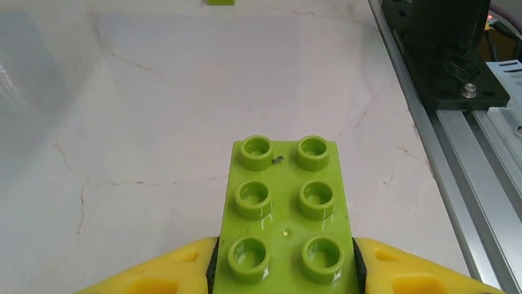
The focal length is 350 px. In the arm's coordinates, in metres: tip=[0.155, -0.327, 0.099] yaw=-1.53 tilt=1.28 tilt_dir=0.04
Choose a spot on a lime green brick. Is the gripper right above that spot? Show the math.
Lime green brick: at (287, 286)
Where the gripper would land: (288, 260)
Offset right in the image ≈ -0.001 m
Offset up in the image ≈ -0.014 m
Image right, in the arm's axes = (cos(yaw), sin(yaw)) = (cos(-1.53), sin(-1.53)) = (0.041, -0.999)
Image up, in the arm's axes = (-sin(yaw), cos(yaw)) = (0.999, 0.041)
Move = offset right × image right + offset up × image up = -0.001 × (0.041, -0.999) + (-0.014) × (0.999, 0.041) = (-0.014, 0.000) m
Goal = tip + move = (0.155, -0.327) + (-0.014, 0.000) = (0.141, -0.327) m
Distance to move = √((-0.014)² + 0.000²) = 0.014 m
Lined up (within 0.02 m)? 0.014 < 0.02, so yes
